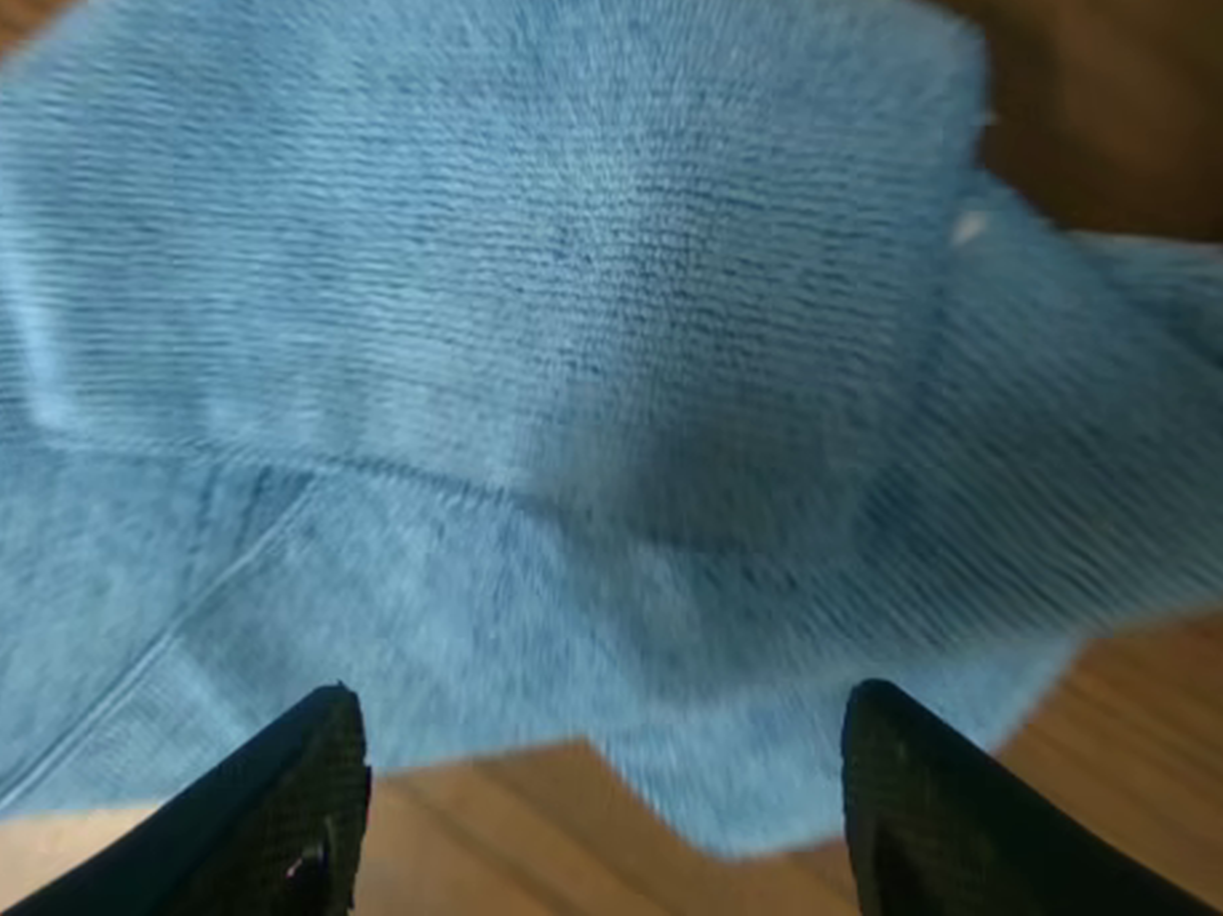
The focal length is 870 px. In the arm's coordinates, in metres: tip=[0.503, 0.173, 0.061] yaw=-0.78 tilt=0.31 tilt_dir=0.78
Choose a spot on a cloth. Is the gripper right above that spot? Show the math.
Cloth: pixel (449, 337)
Where the gripper would land: (593, 581)
Error right in the picture ~ -0.025 m
Error up in the picture ~ 0.044 m
Picture right, in the arm's axes = (cos(yaw), sin(yaw)) = (cos(-0.78), sin(-0.78)) = (0.711, -0.703)
Picture up, in the arm's axes = (-sin(yaw), cos(yaw)) = (0.703, 0.711)
Move = error right * picture right + error up * picture up = -0.025 * (0.711, -0.703) + 0.044 * (0.703, 0.711) = (0.013, 0.049) m
Target = tip + move = (0.503, 0.173) + (0.013, 0.049) = (0.516, 0.222) m
Distance to move = sqrt(0.013**2 + 0.049**2) = 0.051 m
Lined up (within 0.02 m)? 0.051 >= 0.02, so no
